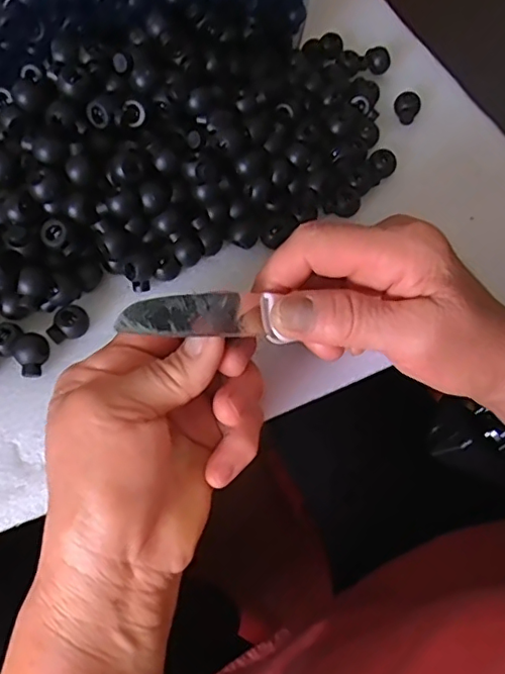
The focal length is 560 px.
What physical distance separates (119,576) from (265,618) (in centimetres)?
59.1

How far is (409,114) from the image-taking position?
0.381m

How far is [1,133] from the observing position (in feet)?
1.016

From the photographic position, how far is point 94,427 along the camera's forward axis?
0.214 meters

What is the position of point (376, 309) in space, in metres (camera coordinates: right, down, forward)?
(0.051, -0.011, 0.231)

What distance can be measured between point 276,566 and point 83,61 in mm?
634

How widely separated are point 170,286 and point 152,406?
0.117 meters

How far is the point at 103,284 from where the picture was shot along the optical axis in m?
0.325

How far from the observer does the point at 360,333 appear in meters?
0.234

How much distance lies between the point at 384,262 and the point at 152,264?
0.139m

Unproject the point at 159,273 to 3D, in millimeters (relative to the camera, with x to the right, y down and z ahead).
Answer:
(-53, -36, 322)

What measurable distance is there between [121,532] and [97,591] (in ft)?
0.078

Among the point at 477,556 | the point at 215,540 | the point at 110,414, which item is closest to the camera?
the point at 110,414

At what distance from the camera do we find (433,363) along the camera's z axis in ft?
0.761

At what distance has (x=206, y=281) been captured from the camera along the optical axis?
0.332 meters

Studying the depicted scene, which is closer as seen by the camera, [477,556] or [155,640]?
[155,640]

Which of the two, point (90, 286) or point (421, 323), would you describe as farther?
point (90, 286)

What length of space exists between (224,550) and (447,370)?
595mm

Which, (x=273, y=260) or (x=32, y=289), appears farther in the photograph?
(x=32, y=289)

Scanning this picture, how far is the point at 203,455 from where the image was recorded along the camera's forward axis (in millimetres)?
255

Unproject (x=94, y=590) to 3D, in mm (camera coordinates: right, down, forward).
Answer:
(-58, 94, 209)

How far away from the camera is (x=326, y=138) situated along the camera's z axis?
35.2 cm

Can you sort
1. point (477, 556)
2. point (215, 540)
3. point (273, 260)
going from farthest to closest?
1. point (215, 540)
2. point (477, 556)
3. point (273, 260)
